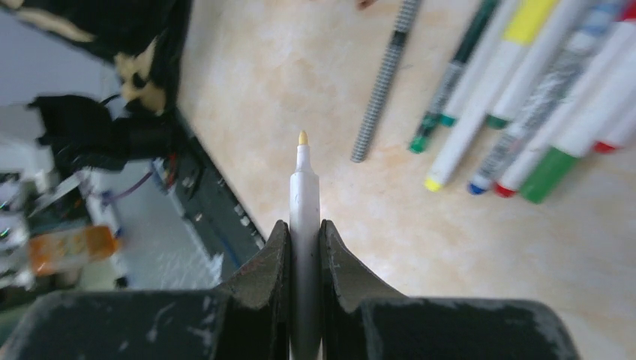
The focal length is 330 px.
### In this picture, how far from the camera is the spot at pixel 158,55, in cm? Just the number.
43.0

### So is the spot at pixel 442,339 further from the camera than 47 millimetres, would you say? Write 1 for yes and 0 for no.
0

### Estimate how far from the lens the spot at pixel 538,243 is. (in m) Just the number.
0.178

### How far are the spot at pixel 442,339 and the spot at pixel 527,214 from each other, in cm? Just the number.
18.2

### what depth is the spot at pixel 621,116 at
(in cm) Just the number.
14.1

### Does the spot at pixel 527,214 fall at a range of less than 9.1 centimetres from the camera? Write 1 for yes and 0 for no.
0

